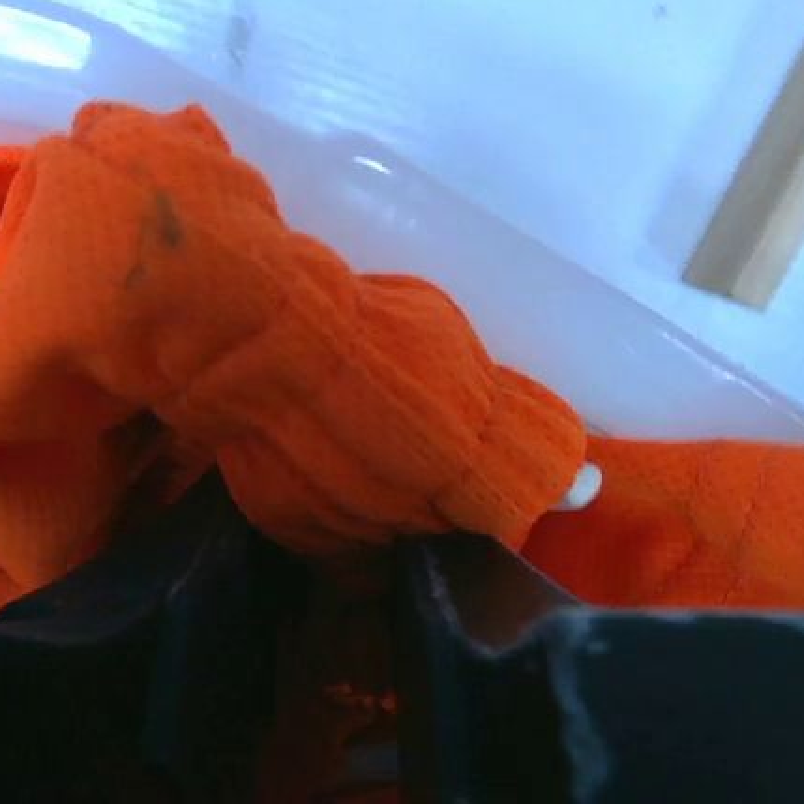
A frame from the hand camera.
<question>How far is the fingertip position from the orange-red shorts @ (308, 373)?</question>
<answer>5.7 cm</answer>
